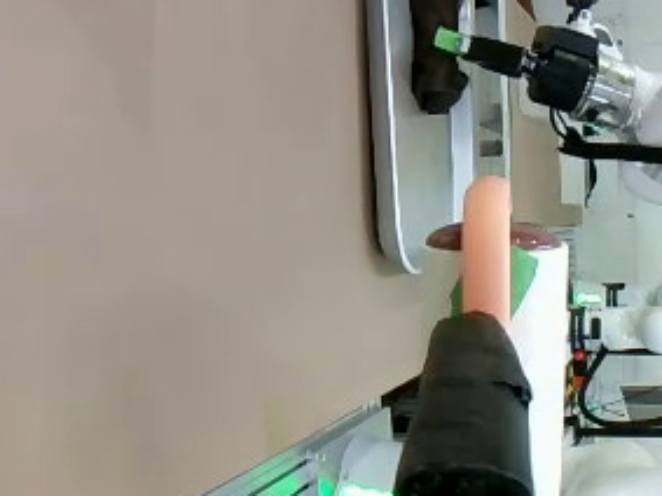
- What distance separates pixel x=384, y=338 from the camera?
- Somewhere near 83.9 centimetres.
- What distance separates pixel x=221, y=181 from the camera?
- Somewhere near 57.3 centimetres.
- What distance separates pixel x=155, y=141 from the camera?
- Somewhere near 50.7 centimetres.
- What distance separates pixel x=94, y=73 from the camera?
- Somewhere near 45.8 centimetres.
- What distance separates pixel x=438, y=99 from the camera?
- Somewhere near 95.0 centimetres.
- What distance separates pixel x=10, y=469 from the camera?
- Somewhere near 38.9 centimetres.
